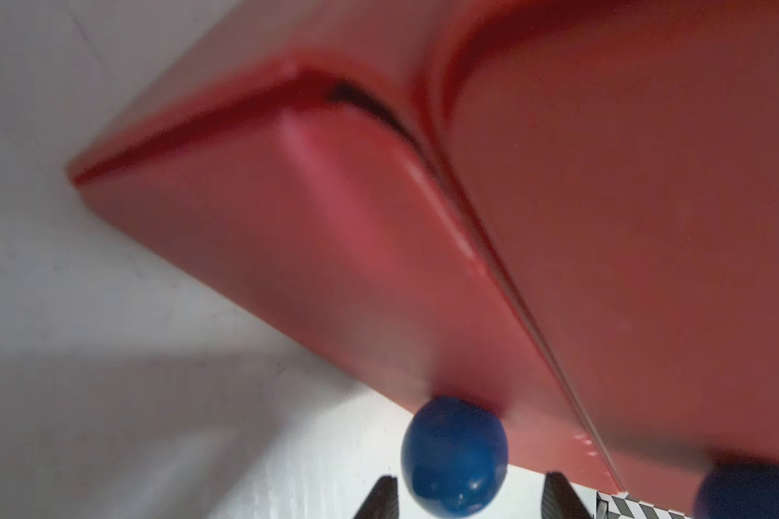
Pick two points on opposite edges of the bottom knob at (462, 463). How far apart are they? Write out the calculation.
Real size ≈ 2.9 cm
Endpoints: (405, 435), (502, 483)
Size in pixels = √((502 - 405)² + (483 - 435)²) = 108 px
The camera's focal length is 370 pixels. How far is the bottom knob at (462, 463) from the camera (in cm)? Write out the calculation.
Distance = focal length · real size / size in pixels = 370 · 2.9 / 108 = 9.9 cm
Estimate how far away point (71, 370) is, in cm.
6.2
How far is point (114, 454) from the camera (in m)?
0.070
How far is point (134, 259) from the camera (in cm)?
6.9
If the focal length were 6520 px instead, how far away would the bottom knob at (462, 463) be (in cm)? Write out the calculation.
Distance = focal length · real size / size in pixels = 6520 · 2.9 / 108 = 175.1 cm
